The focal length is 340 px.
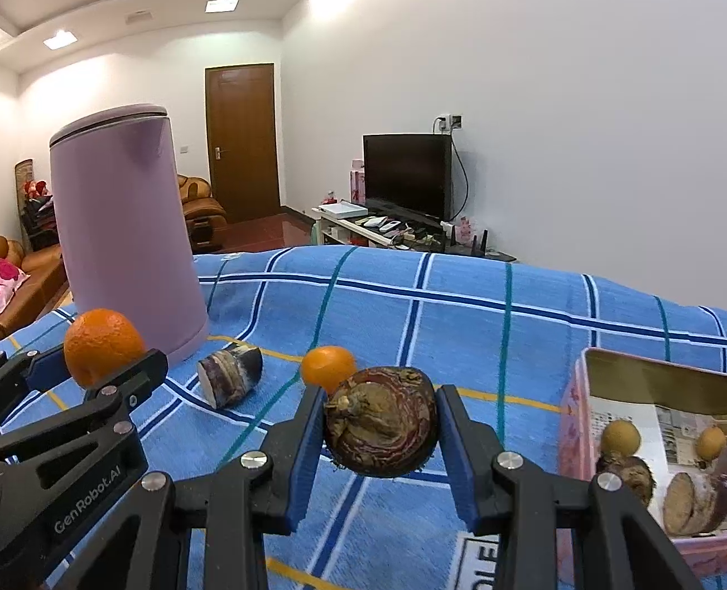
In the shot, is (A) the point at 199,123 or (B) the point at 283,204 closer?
(A) the point at 199,123

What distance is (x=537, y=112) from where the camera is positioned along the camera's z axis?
1184 millimetres

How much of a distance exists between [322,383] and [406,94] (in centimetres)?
212.7

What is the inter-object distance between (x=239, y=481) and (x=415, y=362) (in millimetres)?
204

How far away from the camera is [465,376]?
0.246 metres

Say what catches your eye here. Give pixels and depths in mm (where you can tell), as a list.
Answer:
- pink tin (698, 536)
- tall pink kettle (125, 235): 224 mm

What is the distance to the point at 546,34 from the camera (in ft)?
3.217

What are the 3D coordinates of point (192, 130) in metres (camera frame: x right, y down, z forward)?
(-2.129, -2.039, 3.499)

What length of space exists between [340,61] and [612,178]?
242.1 cm

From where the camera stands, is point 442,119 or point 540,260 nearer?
point 540,260

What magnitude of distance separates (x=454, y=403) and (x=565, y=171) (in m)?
1.431

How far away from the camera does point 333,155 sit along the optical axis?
9.485ft

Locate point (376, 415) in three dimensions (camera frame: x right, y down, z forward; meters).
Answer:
(0.004, 0.037, 0.101)

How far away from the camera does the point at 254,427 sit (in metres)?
0.210

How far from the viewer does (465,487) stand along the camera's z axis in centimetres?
7.1

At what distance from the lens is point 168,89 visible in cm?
311.4

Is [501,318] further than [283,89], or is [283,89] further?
[283,89]

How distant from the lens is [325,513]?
0.154 metres
